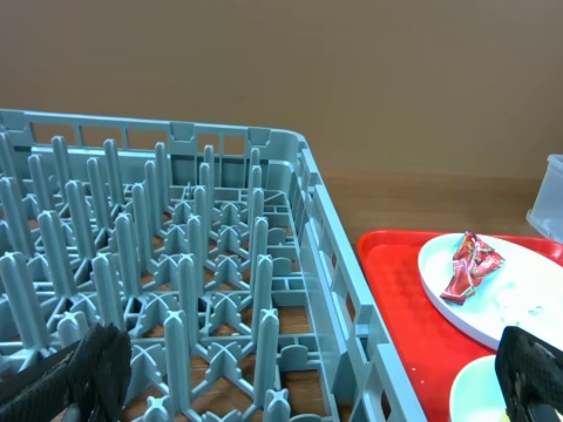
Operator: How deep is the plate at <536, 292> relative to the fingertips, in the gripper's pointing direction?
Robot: 10 inches more.
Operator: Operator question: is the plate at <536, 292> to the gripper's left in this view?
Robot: Nope.
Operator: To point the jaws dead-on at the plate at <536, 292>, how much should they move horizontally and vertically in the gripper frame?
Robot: It's 10 inches right and 7 inches down.
